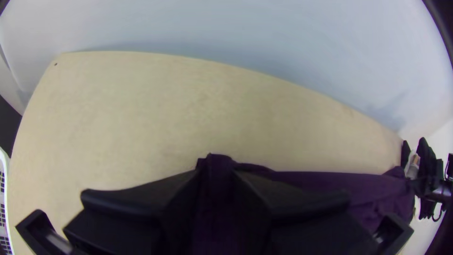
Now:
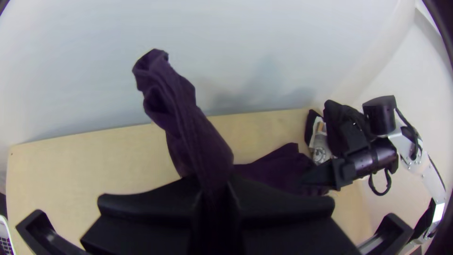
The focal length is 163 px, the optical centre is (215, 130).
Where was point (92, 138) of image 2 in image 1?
[244, 78]
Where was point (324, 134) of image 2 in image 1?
[417, 167]
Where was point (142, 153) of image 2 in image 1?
[318, 128]
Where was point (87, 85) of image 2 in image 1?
out of view
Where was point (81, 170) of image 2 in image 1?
[220, 122]
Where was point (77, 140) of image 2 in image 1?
[213, 72]
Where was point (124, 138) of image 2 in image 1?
[295, 99]
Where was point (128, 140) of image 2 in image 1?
[299, 103]
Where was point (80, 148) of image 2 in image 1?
[221, 85]
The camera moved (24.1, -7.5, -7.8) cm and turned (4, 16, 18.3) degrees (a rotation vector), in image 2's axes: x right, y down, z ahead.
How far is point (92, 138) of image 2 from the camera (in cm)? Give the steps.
In image 1: (244, 78)
Lens distortion: too large to triangulate
Depth ≈ 29.9 cm
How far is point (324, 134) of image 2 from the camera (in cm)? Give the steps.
In image 1: (417, 167)
Lens distortion: too large to triangulate
Depth ≈ 42.0 cm
